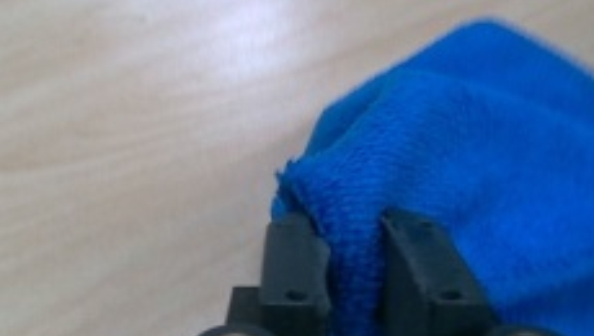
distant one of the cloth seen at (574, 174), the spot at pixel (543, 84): the spot at pixel (543, 84)
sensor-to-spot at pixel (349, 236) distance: 10.7 cm
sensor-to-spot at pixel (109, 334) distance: 15.8 cm
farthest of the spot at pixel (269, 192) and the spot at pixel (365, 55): the spot at pixel (365, 55)
